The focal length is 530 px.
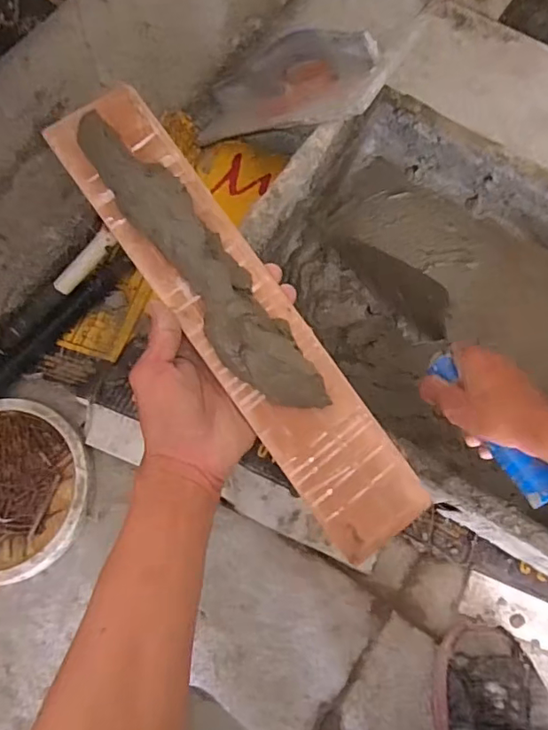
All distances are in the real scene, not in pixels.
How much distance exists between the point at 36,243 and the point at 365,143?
1.405 ft

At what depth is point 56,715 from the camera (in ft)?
0.944

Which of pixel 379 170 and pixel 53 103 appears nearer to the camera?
pixel 53 103

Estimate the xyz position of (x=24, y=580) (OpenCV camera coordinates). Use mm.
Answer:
(-271, 234, 579)

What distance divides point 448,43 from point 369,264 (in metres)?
0.467

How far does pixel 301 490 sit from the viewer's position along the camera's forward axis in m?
0.392

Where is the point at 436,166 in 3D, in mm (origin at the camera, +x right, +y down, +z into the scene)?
(204, -249, 671)

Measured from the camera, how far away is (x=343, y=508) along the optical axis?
393mm

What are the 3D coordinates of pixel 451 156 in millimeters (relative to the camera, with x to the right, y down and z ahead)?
(210, -247, 631)

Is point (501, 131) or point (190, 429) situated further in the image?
point (501, 131)

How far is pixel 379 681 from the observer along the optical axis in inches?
21.58

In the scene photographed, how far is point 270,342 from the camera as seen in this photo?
14.63 inches

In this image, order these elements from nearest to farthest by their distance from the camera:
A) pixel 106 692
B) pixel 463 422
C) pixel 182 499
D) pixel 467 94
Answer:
pixel 106 692 → pixel 182 499 → pixel 463 422 → pixel 467 94

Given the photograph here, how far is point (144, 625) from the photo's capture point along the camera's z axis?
314 mm

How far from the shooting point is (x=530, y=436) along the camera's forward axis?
40.4 centimetres

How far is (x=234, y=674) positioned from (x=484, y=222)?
594mm

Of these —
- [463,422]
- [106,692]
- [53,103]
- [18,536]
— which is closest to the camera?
[106,692]

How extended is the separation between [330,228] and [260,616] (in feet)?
1.497

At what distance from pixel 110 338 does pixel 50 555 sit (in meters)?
0.253

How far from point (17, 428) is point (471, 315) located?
549mm

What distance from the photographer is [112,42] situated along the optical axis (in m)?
0.540

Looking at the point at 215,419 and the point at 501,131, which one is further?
the point at 501,131

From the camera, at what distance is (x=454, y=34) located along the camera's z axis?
0.808 m
